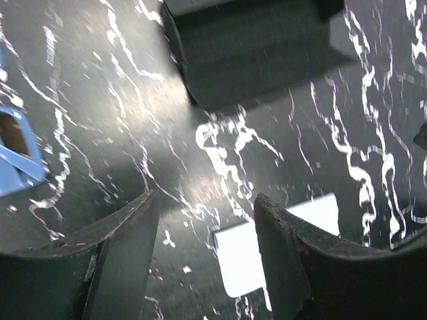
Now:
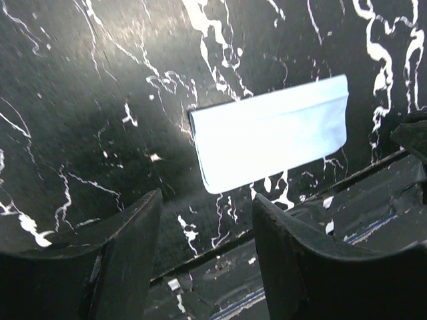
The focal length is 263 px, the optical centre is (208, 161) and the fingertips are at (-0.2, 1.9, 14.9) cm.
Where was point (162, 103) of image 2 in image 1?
[193, 227]
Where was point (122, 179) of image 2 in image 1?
[161, 289]
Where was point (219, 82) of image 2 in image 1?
[236, 209]
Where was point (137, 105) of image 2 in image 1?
[175, 230]
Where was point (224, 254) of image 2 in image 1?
out of view
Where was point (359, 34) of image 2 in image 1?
[342, 162]
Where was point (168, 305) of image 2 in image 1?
out of view
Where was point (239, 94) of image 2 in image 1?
[251, 216]
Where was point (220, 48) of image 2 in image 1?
[236, 185]
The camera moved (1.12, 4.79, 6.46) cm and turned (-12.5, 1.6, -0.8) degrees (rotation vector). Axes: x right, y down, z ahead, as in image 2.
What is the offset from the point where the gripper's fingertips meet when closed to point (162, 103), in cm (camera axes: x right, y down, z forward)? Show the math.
In image 1: (193, 227)
Lens distortion: small
Without the rotation = (193, 227) rotated by (12.5, -1.6, 0.8) degrees = (186, 168)
Parallax in y = 168 - 103 = 65 px
Pixels from centre = 168 - 161 = 7 px
Depth = (focal length * move down - pixels from centre * move ahead) / parallax = (263 * 4.79 - 7 * 6.46) / 65 = (1259.77 - 45.22) / 65 = 1214.55 / 65 = 18.7 cm
Right of the camera = (x - centre x) * depth / focal length = (162 - 208) * 18.7 / 263 = -3.3 cm
Down from the camera = (y - centre y) * depth / focal length = (103 - 161) * 18.7 / 263 = -4.1 cm
Offset = (right, down, depth) - fingertips = (-3.3, -4.1, 18.7) - (-0.2, 1.9, 14.9) = (-3.1, -6.0, 3.8) cm
Between the fingers? no
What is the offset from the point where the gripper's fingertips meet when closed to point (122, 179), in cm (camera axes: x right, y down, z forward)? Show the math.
In image 1: (161, 289)
Lens distortion: small
Without the rotation = (161, 289) rotated by (12.5, -1.6, 0.8) degrees = (156, 224)
Parallax in y = 224 - 179 = 45 px
Pixels from centre = 224 - 161 = 63 px
Depth = (focal length * move down - pixels from centre * move ahead) / parallax = (263 * 4.79 - 63 * 6.46) / 45 = (1259.77 - 406.98) / 45 = 852.79 / 45 = 19.0 cm
Right of the camera = (x - centre x) * depth / focal length = (122 - 208) * 19.0 / 263 = -6.2 cm
Down from the camera = (y - centre y) * depth / focal length = (179 - 161) * 19.0 / 263 = 1.3 cm
Offset = (right, down, depth) - fingertips = (-6.2, 1.3, 19.0) - (-0.2, 1.9, 14.9) = (-6.0, -0.6, 4.1) cm
Between the fingers? no
